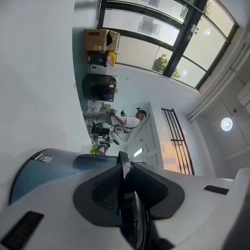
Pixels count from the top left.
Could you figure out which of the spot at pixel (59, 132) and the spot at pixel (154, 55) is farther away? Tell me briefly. Probably the spot at pixel (154, 55).
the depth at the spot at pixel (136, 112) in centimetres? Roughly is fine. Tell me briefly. 382 cm.
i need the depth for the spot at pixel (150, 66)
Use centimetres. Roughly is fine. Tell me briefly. 237 cm, roughly.
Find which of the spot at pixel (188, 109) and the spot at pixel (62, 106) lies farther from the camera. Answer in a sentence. The spot at pixel (188, 109) sits farther back.
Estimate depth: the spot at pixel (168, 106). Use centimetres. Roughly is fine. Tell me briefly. 346 cm.
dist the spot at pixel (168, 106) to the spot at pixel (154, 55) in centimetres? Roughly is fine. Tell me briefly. Close to 222 cm.
